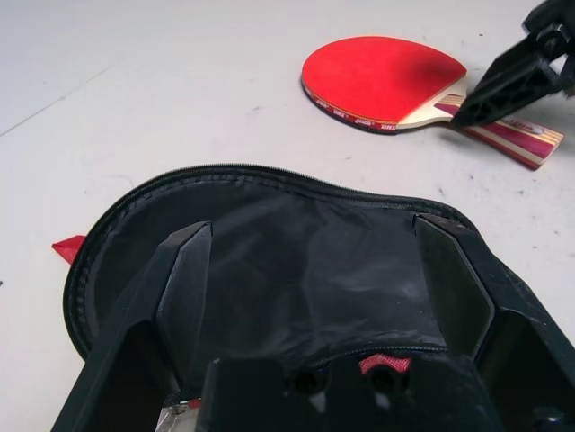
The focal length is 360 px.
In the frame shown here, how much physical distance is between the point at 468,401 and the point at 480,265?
1.76 inches

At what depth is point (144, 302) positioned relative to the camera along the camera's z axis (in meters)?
0.085

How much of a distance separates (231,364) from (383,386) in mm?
28

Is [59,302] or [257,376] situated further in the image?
[59,302]

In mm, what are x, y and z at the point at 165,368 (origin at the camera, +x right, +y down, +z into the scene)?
(-31, 38, 89)

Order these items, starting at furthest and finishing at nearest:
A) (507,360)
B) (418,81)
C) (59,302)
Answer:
(418,81) > (59,302) > (507,360)

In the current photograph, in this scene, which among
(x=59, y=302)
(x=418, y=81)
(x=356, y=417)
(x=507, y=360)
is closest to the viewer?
(x=356, y=417)

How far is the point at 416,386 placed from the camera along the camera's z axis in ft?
0.201

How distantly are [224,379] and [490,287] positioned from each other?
66 millimetres

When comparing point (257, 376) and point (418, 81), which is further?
point (418, 81)

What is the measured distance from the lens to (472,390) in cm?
6.0

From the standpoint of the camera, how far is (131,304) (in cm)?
8.4

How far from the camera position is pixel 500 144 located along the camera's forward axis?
0.294 m

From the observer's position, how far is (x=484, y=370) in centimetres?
8.5

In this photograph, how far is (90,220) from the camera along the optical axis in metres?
0.251

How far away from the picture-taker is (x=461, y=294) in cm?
9.5

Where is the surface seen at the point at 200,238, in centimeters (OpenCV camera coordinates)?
(-2.8, 0.7, 11.6)

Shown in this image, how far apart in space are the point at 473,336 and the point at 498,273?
18 mm

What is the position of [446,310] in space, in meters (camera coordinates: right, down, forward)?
(0.046, 0.027, 0.102)

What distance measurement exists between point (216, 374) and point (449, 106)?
334 mm

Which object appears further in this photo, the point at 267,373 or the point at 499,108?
the point at 499,108

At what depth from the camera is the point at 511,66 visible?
0.286 meters
